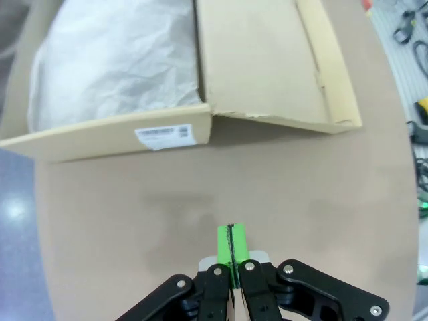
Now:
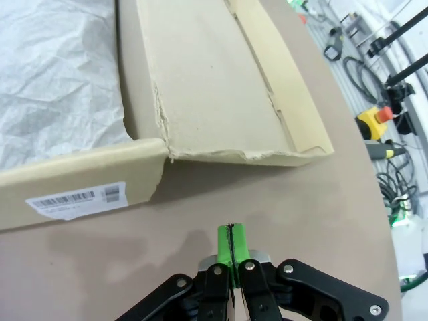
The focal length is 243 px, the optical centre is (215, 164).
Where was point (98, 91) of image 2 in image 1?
[180, 71]
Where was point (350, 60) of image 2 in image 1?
[420, 45]
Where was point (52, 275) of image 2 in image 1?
[137, 186]
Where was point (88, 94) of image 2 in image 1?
[173, 73]
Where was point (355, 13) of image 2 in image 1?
out of view
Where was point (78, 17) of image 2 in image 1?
[165, 18]
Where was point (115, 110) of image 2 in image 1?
[191, 83]
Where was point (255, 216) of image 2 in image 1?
[288, 166]
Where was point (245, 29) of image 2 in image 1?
[303, 15]
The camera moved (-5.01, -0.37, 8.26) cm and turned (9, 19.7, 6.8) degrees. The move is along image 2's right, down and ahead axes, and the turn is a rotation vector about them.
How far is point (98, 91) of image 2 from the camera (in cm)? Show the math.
Match in image 1: (180, 71)
Lens distortion: too large to triangulate
Depth by eye ≈ 14.1 cm
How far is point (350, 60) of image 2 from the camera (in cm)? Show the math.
Match in image 1: (420, 45)
Lens distortion: too large to triangulate
Depth by eye ≈ 70.4 cm
